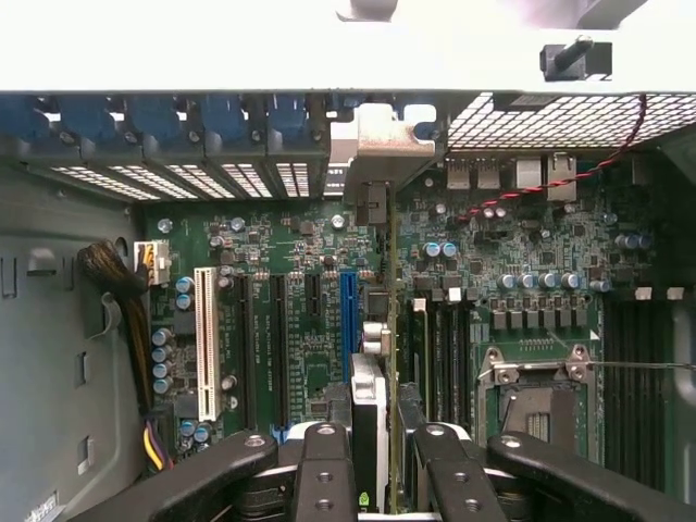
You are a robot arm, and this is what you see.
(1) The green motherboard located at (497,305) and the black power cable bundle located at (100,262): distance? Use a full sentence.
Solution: The Euclidean distance from the green motherboard located at (497,305) to the black power cable bundle located at (100,262) measures 21.4 cm.
